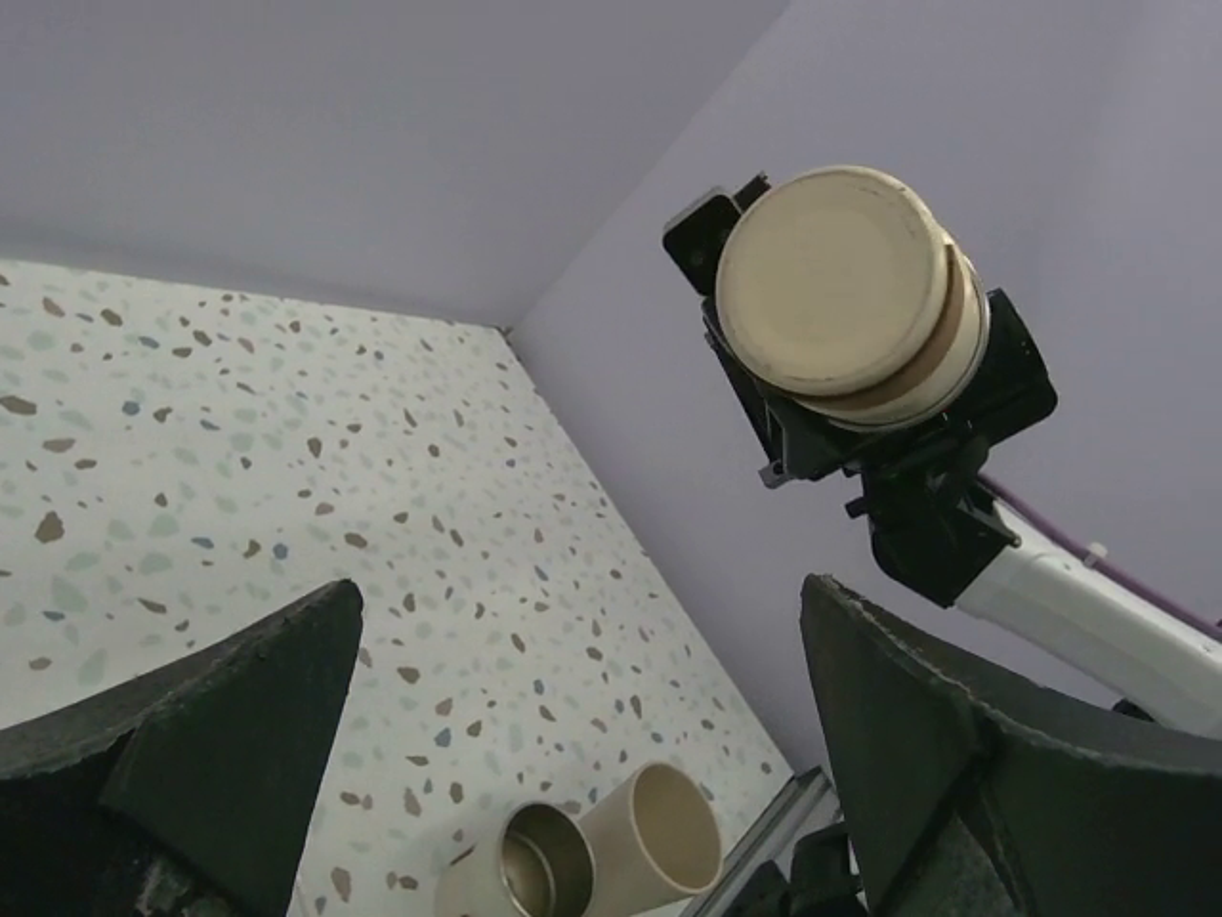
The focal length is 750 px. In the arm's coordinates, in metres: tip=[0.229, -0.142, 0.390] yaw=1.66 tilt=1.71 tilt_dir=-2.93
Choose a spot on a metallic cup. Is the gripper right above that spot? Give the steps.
Metallic cup: at (526, 870)
Spot straight below the gripper: below the image
Offset right in the image ~ 0.229 m
Offset up in the image ~ 0.130 m
Image right, in the arm's axes = (cos(yaw), sin(yaw)) = (cos(1.66), sin(1.66)) = (-0.089, 0.996)
Image up, in the arm's axes = (-sin(yaw), cos(yaw)) = (-0.996, -0.089)
Move = offset right * image right + offset up * image up = 0.229 * (-0.089, 0.996) + 0.130 * (-0.996, -0.089) = (-0.150, 0.217) m
New position = tip + move = (0.229, -0.142) + (-0.150, 0.217) = (0.079, 0.075) m
Distance to move = sqrt((-0.150)**2 + 0.217**2) = 0.264 m
Lined up (within 0.02 m)? 0.264 >= 0.02, so no
